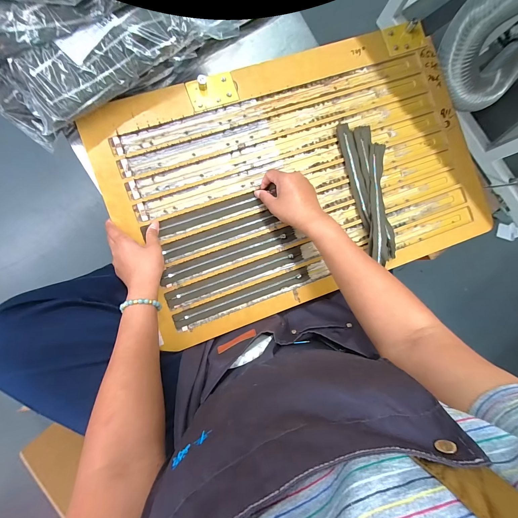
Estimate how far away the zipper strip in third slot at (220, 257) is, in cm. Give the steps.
Edges: (161, 279), (295, 233)
Actual span: about 25.6 cm
Span in the image = sqrt((295 - 161)^2 + (279 - 233)^2) = 142 px
Focal length: about 250 px
Depth = focal length * actual span / span in the image = 250 * 25.6 / 142 = 45.1 cm
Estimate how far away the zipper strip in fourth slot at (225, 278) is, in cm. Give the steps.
Edges: (167, 302), (301, 253)
Actual span: about 26.0 cm
Span in the image = sqrt((301 - 167)^2 + (302 - 253)^2) = 143 px
Depth = focal length * actual span / span in the image = 250 * 26.0 / 143 = 45.5 cm
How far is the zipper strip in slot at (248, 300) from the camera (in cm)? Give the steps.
Edges: (174, 325), (307, 274)
Actual span: about 26.0 cm
Span in the image = sqrt((307 - 174)^2 + (325 - 274)^2) = 142 px
Depth = focal length * actual span / span in the image = 250 * 26.0 / 142 = 45.8 cm
